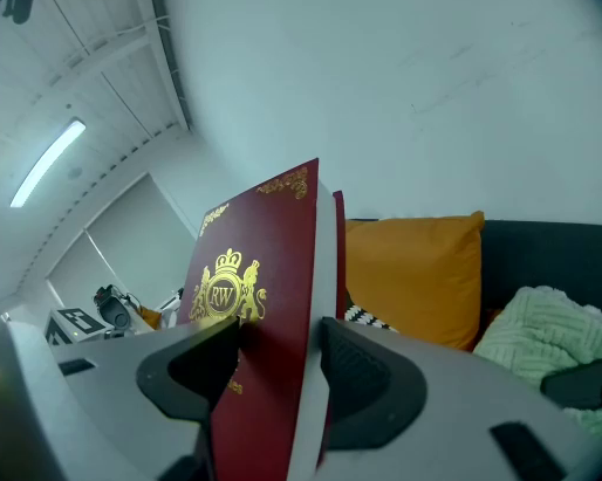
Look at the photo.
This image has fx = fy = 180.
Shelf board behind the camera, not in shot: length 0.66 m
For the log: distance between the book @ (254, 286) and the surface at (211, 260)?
approx. 44 mm
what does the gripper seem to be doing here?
gripping a hardcover book
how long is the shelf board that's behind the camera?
The shelf board is 0.66 m long.
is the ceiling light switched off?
No, the ceiling light is on.
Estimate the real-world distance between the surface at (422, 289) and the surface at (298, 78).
approx. 681 mm
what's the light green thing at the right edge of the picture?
a textured knit blanket or cushion
